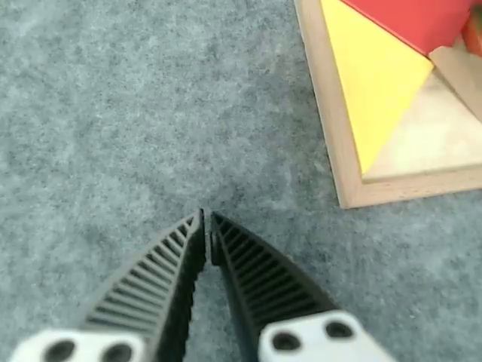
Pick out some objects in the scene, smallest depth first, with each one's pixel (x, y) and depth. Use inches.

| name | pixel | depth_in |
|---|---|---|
| yellow triangle block | [380, 75] | 6.4 |
| wooden puzzle tray | [434, 147] | 6.5 |
| red puzzle block | [425, 26] | 6.6 |

